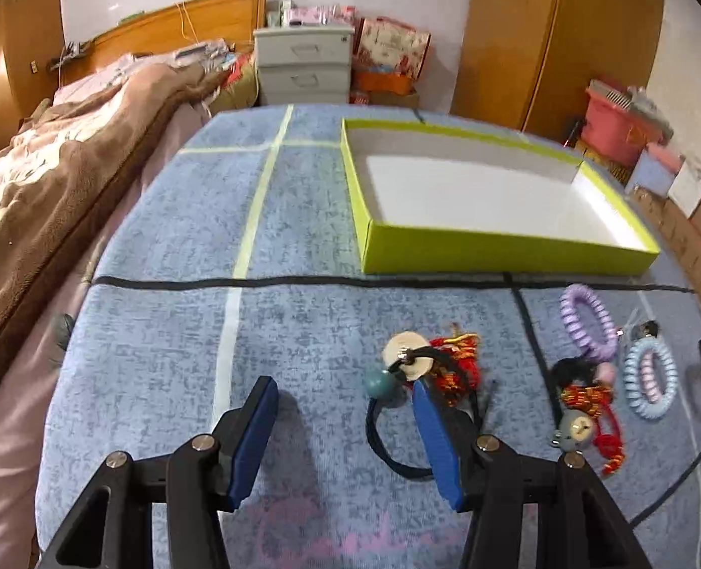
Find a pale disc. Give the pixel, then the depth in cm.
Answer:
(407, 357), 11.8 cm

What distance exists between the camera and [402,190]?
0.718 ft

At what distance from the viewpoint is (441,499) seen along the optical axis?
0.095 meters

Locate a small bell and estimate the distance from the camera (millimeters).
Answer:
[580, 427], 100 millimeters

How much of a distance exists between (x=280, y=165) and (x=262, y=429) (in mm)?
206

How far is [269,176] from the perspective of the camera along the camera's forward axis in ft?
0.730

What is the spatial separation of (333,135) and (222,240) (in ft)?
0.563

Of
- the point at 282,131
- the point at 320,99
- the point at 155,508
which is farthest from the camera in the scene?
the point at 320,99

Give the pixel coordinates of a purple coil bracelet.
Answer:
(588, 321)

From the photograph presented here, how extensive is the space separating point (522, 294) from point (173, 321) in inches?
7.55

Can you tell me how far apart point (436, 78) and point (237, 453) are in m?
1.898

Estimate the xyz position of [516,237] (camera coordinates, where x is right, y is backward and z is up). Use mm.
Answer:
(88, -146, 26)

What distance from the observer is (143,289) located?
0.473 feet

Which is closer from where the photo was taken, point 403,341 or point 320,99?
point 403,341

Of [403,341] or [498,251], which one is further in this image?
[498,251]

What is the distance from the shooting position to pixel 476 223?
0.201 meters

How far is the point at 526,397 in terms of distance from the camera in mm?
123

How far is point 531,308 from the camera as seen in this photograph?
158mm

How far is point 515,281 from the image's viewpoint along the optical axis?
17.0cm

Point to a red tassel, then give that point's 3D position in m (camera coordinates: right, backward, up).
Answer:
[463, 362], at (0.044, -0.112, -0.030)

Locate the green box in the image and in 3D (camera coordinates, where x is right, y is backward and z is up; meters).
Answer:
(499, 250), at (0.081, -0.154, 0.019)

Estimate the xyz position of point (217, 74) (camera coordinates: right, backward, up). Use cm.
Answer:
(-49.1, -89.4, 80.6)

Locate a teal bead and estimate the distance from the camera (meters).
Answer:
[378, 382], 0.117 meters
